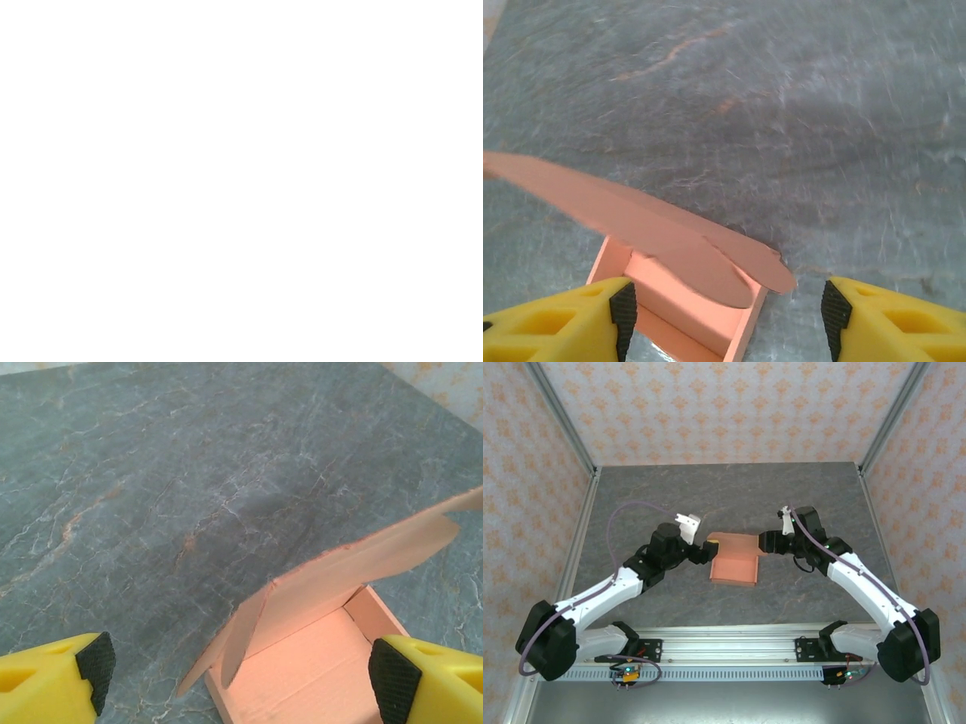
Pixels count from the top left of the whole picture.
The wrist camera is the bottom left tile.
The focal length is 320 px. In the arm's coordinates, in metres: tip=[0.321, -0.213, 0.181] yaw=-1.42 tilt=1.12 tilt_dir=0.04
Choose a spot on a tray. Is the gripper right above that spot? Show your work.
Tray: pixel (307, 667)
Spot straight below the gripper: (195, 720)
Gap right in the picture ~ 0.089 m
Gap up in the picture ~ 0.039 m
Picture right, in the arm's axes = (cos(yaw), sin(yaw)) = (cos(-1.42), sin(-1.42)) = (0.150, -0.989)
Picture up, in the arm's axes = (-sin(yaw), cos(yaw)) = (0.989, 0.150)
Move = gap right * picture right + gap up * picture up = 0.089 * (0.150, -0.989) + 0.039 * (0.989, 0.150) = (0.052, -0.082) m
Target = tip + move = (0.321, -0.213) + (0.052, -0.082) = (0.373, -0.295) m
Length of the move = sqrt(0.052**2 + (-0.082)**2) = 0.097 m
Lined up (within 0.02 m)? 0.097 >= 0.02, so no
